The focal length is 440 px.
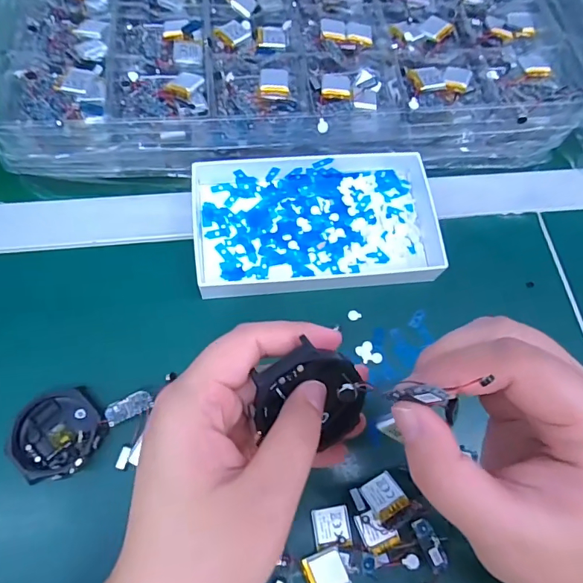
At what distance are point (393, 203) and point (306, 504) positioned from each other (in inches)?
8.94

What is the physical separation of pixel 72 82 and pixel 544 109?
0.348 meters

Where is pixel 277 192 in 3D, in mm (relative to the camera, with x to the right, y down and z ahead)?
(-11, -78, 349)

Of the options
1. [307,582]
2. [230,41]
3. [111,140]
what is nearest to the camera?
[307,582]

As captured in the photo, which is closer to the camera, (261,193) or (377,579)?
(377,579)

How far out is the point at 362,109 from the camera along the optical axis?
1.083 feet

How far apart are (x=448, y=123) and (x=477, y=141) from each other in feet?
0.111

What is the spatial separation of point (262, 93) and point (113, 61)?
0.114 meters

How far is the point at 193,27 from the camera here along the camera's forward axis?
0.346 m

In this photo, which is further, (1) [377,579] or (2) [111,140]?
(2) [111,140]

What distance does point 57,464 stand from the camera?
26.1 cm

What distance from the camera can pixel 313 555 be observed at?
0.252 meters

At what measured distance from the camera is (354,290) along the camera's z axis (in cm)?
32.5

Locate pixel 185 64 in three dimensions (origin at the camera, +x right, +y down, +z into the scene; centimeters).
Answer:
(-8.0, -17.0, 33.3)

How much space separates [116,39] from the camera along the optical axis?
1.110 ft

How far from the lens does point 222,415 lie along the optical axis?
6.70 inches

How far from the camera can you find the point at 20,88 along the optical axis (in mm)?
309

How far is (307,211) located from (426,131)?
0.372 feet

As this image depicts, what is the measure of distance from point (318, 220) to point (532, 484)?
232mm

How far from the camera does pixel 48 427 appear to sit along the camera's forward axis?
0.271 meters

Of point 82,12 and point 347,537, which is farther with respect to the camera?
point 82,12

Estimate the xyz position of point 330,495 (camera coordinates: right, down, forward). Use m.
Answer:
(0.023, 0.123, 0.267)

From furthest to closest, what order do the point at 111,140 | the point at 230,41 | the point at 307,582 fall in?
the point at 230,41 > the point at 111,140 > the point at 307,582
